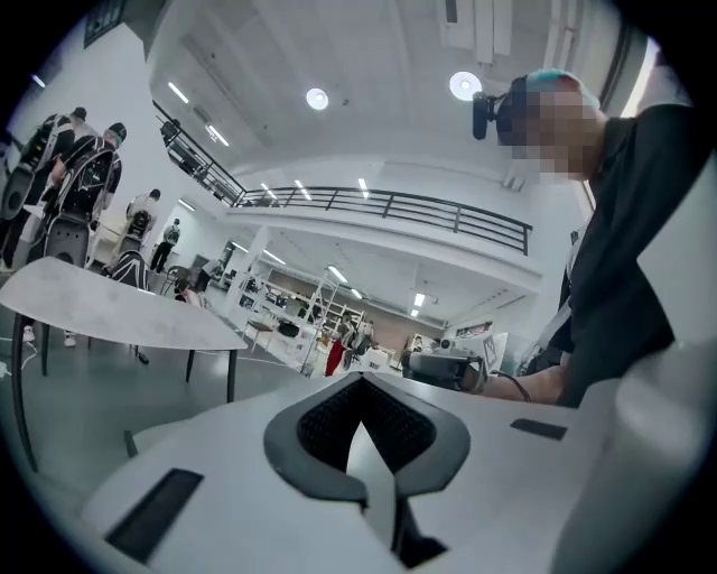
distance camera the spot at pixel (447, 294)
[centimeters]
403.6 cm.
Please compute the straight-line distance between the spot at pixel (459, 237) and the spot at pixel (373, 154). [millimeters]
3165 mm.
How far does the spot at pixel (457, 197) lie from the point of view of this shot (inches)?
109.9 in.
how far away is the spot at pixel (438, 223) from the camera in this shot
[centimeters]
267.0 cm.
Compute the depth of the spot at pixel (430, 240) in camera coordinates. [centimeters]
238.5 cm.
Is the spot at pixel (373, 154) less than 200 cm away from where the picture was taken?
No.
